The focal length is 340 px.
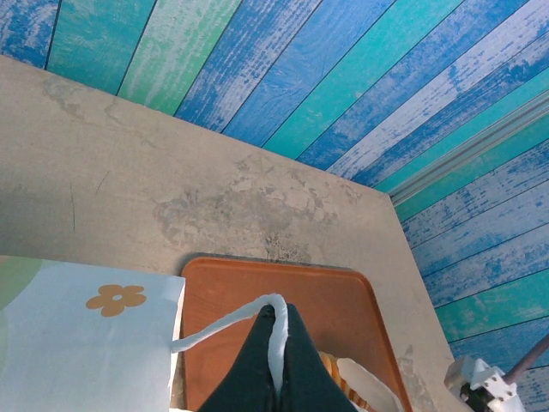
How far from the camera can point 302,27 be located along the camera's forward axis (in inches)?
19.39

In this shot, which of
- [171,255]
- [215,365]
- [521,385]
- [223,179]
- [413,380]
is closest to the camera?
[215,365]

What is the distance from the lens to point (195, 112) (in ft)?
1.910

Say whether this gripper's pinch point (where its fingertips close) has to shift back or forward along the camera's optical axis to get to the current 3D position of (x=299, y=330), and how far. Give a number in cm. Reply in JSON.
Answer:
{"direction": "back", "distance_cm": 2.0}

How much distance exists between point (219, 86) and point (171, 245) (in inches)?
10.89

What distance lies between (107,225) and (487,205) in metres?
0.786

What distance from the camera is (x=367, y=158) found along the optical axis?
0.796m

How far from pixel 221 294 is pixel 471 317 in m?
0.615

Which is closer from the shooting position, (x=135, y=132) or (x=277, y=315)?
(x=277, y=315)

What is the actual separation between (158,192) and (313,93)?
327mm

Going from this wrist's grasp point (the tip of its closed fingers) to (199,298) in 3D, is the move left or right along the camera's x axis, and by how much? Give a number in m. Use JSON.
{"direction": "left", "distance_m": 0.095}

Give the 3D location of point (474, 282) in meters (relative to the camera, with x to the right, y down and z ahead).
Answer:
(0.453, 0.174, 0.757)

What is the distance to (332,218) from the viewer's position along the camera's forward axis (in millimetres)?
687

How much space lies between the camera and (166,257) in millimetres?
418

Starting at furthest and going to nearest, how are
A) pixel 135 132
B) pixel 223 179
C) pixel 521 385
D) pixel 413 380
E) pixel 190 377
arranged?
pixel 521 385 → pixel 413 380 → pixel 223 179 → pixel 135 132 → pixel 190 377

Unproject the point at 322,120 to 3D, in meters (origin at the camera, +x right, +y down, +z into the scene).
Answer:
(0.093, -0.170, 0.663)

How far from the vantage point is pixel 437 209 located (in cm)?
86.3

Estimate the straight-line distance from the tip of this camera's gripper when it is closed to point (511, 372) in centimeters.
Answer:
31.2

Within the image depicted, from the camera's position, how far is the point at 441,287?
814 millimetres

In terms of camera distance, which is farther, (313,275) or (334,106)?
(334,106)

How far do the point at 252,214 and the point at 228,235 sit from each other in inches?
2.76

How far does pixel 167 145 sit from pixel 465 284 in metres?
0.715

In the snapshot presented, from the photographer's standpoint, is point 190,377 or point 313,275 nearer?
point 190,377

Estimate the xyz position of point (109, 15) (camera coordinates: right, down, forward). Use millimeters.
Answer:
(-214, -245, 426)

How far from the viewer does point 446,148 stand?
0.823 meters

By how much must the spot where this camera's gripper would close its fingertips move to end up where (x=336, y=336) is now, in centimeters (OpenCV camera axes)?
(9.4, 17.0, 42.7)

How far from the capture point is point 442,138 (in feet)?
2.576
